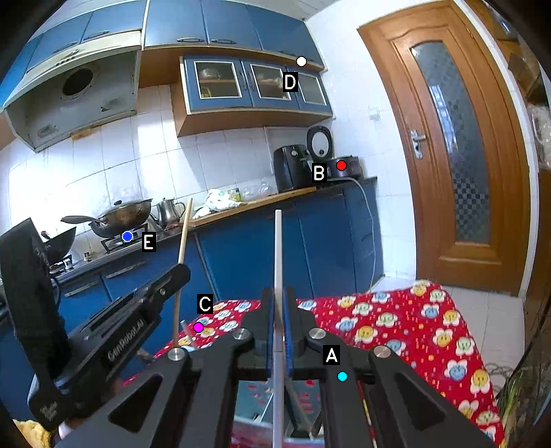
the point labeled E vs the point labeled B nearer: point labeled E
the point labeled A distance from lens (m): 0.057
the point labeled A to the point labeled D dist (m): 1.683
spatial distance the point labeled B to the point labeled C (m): 1.248
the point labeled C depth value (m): 0.428
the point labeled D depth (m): 1.099
